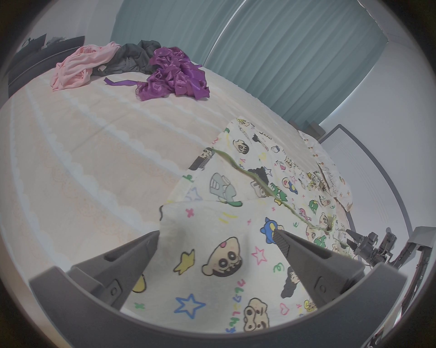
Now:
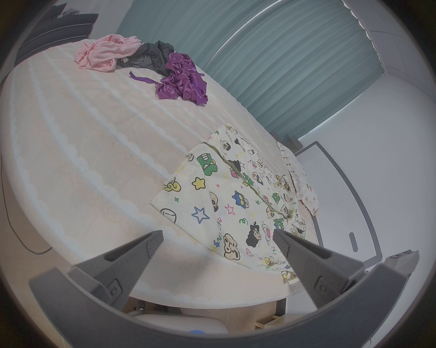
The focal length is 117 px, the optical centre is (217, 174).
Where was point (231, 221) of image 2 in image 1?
[262, 274]
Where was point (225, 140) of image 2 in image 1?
[240, 140]
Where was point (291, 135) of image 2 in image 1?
[310, 121]
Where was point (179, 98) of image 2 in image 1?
[171, 95]
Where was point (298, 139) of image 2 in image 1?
[319, 124]
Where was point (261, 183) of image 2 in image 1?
[295, 192]
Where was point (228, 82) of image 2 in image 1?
[233, 74]
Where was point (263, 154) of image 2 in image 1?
[288, 148]
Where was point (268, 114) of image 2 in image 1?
[282, 101]
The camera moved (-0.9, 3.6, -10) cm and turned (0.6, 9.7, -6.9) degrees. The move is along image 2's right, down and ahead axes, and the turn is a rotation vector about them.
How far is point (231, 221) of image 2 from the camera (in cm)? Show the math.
Same point in image 1: (262, 274)
Lens distortion: too large to triangulate
Depth: about 21.4 cm
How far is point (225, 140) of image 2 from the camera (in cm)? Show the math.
Same point in image 1: (240, 140)
Lens distortion: small
Without the rotation = (240, 140) rotated by (-0.6, -9.7, 6.9) degrees = (224, 144)
Parallax in y = 144 - 140 = 4 px, too small to triangulate
Depth: about 35.8 cm
